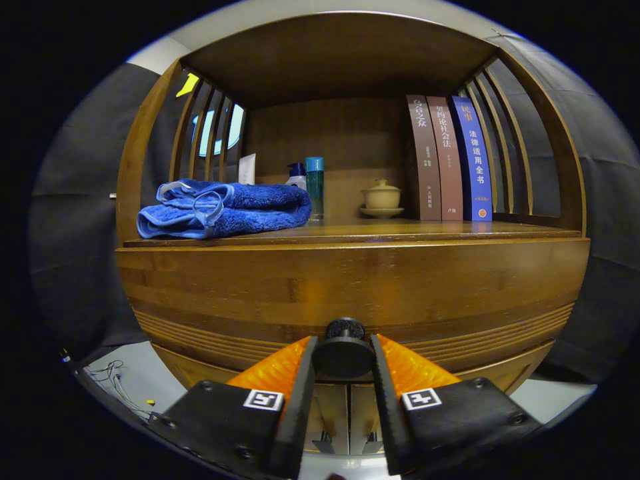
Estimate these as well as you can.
Estimate the distance that separates the lidded cup at (x=381, y=198) and the folded blue towel at (x=224, y=211).
1: 29.1 centimetres
2: 56.4 centimetres
1
What is the depth value of the drawer at (x=347, y=287)?
1: 62.5 centimetres
2: 29.3 centimetres
3: 13.8 centimetres
3
Taking pixel (x=411, y=393) as the reference, how far behind it is the lidded cup at (x=381, y=198) in depth?
1: 16.7 centimetres
2: 4.5 centimetres
3: 32.3 centimetres
4: 8.7 centimetres
3
Could you estimate how far the folded blue towel at (x=224, y=211) is from the camera?
1: 23.4 centimetres
2: 16.7 centimetres
3: 33.0 centimetres
2
